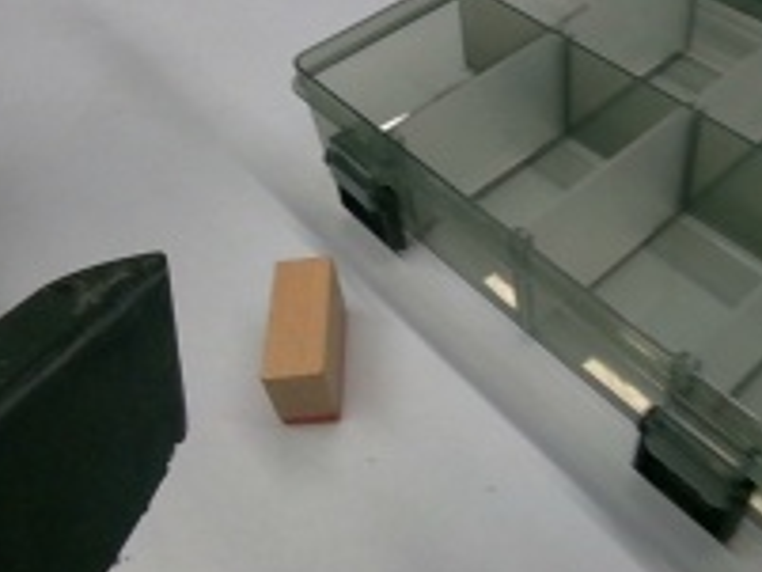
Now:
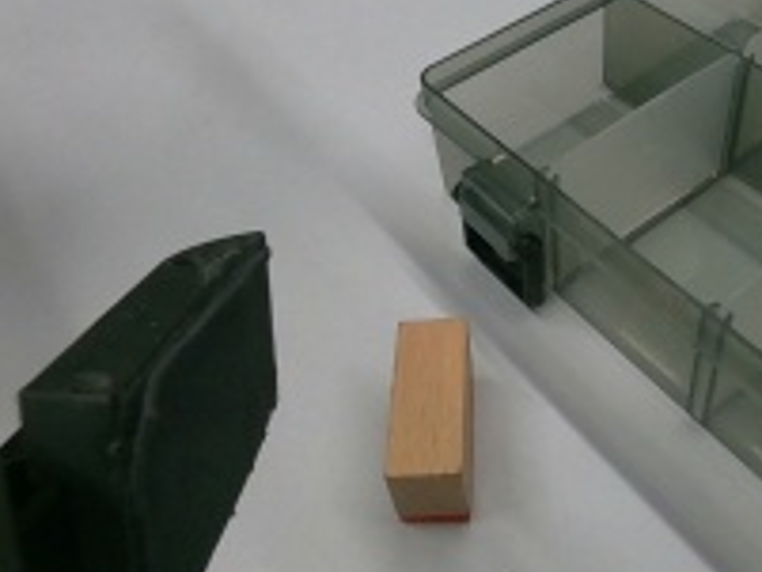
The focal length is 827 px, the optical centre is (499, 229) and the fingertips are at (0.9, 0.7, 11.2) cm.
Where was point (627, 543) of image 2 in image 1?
[467, 429]
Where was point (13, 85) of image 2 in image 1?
out of view
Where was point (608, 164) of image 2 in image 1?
[451, 128]
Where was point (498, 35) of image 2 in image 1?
[362, 25]
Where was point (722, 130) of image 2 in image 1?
[556, 100]
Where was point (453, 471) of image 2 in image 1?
[316, 372]
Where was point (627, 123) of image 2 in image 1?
[461, 93]
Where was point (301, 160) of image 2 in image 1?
[201, 141]
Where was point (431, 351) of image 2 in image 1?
[302, 283]
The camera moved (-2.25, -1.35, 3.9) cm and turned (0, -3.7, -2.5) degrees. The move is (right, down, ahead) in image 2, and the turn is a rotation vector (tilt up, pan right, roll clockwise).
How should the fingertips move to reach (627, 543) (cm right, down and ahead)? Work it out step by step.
Match in image 1: (467, 429)
Lens distortion: small
Corrected for the turn = (467, 429) rotated by (0, 3.7, 2.5) degrees = (512, 428)
Parallax in x = 512 - 627 = -115 px
Pixels from centre = 512 - 499 = 13 px
Depth = (focal length * move right - pixels from centre * move ahead) / parallax = (827 * (-2.25) - 13 * 3.9) / (-115) = (-1860.75 - 50.7) / (-115) = -1911.45 / (-115) = 16.6 cm
Right of the camera = (x - centre x) * depth / focal length = (627 - 499) * 16.6 / 827 = 2.6 cm
Down from the camera = (y - centre y) * depth / focal length = (543 - 229) * 16.6 / 827 = 6.3 cm
Offset = (right, down, depth) - fingertips = (2.6, 6.3, 16.6) - (0.9, 0.7, 11.2) = (1.7, 5.6, 5.4) cm
Between the fingers? no
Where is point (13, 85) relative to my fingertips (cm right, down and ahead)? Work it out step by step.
Match in image 1: out of view, so can't triangulate
Estimated depth: about 28.8 cm
Right of the camera: about -17.1 cm
Down from the camera: about -5.1 cm
Offset = (right, down, depth) - fingertips = (-17.1, -5.1, 28.8) - (0.9, 0.7, 11.2) = (-18.0, -5.8, 17.6) cm
Between the fingers? no
